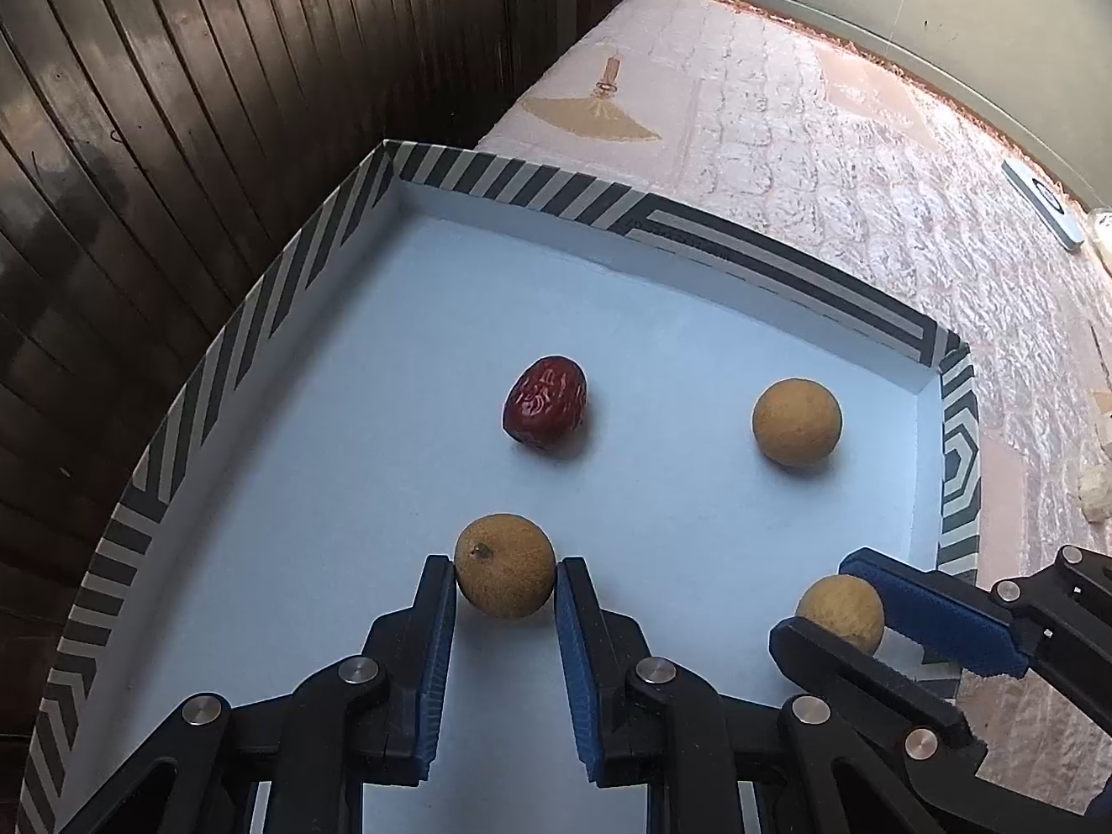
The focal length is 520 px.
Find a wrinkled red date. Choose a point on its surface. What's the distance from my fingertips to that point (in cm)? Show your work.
Where the fingertips would meet: at (500, 587), depth ≈ 13.1 cm
Wrinkled red date: at (548, 398), depth ≈ 13.9 cm
Ahead = object depth − fingertip depth = 13.9 − 13.1 = 0.8 cm
Right of the fingertips ≈ 1.3 cm
Down from the fingertips ≈ -4.9 cm
Distance = √(ahead² + right² + down²) = √(0.8² + 1.3² + (-4.9)²) = 5.1 cm
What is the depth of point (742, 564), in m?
0.135
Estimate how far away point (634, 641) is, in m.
0.090
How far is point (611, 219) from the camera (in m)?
0.159
